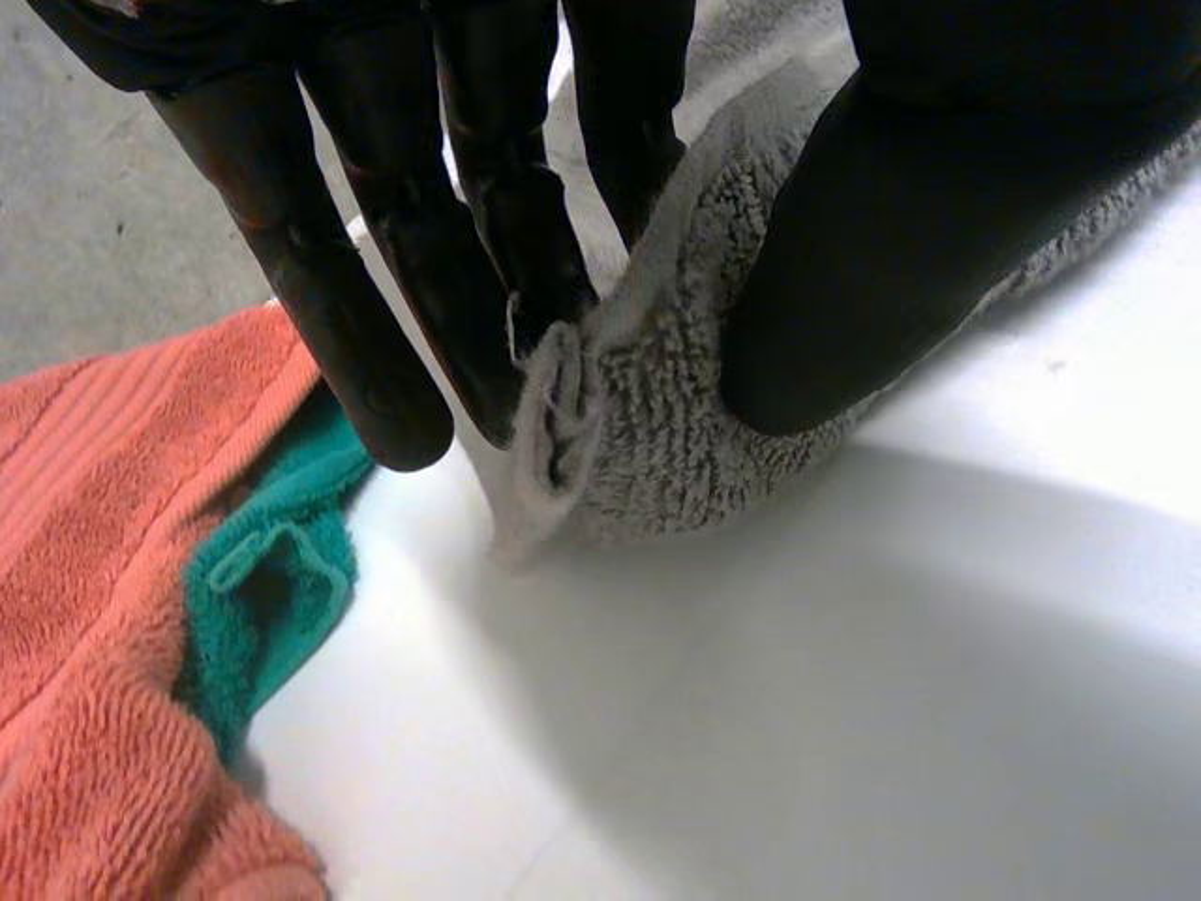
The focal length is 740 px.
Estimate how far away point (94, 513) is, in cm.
21.2
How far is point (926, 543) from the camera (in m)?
0.120
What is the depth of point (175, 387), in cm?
24.3
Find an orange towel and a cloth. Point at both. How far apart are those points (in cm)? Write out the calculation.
Orange towel: pixel (126, 451), depth ≈ 22.7 cm
Cloth: pixel (273, 573), depth ≈ 19.5 cm
Difference in the image plane ≈ 6.8 cm
Depth difference = 22.7 − 19.5 = 3.2 cm
Distance = √(difference in the image plane² + depth difference²) = √(6.8² + 3.2²) = 7.5 cm
